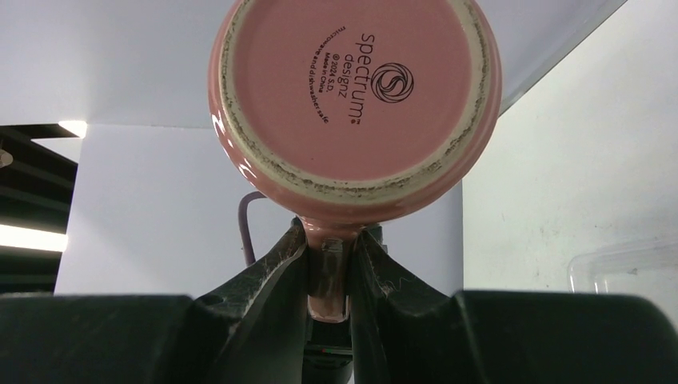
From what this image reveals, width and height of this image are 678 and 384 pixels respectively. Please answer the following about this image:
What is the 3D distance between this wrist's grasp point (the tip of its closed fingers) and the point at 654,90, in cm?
36.7

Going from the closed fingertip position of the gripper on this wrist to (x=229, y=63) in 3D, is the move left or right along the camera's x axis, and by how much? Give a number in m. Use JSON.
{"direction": "left", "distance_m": 0.027}

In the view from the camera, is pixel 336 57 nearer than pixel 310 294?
Yes

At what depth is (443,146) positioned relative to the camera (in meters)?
0.095

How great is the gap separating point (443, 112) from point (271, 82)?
0.049 meters

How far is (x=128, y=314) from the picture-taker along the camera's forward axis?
0.104 feet

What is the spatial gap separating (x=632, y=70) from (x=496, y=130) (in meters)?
0.308

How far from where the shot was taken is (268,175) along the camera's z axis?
94mm

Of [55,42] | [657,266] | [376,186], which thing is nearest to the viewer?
[376,186]

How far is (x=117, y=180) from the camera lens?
0.831m

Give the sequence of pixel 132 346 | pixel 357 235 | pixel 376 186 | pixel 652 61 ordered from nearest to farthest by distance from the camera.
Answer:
pixel 132 346 < pixel 376 186 < pixel 357 235 < pixel 652 61

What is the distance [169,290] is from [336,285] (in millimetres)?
786

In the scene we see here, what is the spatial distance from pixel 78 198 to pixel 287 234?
0.914 meters

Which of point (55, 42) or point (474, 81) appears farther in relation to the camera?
point (55, 42)

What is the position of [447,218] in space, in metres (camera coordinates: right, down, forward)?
(0.267, 0.066, 0.836)

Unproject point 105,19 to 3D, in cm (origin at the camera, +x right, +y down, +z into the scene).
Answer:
(-34.4, -25.5, 50.9)

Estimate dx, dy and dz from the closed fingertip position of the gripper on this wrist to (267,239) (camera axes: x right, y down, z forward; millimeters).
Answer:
(-159, 95, 666)

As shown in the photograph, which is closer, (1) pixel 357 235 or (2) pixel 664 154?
(1) pixel 357 235

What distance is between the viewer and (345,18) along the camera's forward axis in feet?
0.326

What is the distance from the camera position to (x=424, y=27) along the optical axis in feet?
0.324

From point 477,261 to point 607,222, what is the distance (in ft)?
1.142

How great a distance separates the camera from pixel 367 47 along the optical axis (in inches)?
3.88

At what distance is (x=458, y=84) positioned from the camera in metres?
0.097

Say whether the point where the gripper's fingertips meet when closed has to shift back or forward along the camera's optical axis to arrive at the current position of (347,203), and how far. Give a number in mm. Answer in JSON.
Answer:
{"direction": "back", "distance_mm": 57}

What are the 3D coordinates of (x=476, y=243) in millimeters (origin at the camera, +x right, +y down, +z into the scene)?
(286, 107, 710)

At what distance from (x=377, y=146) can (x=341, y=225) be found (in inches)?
1.06

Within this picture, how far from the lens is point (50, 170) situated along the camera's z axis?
203.3cm
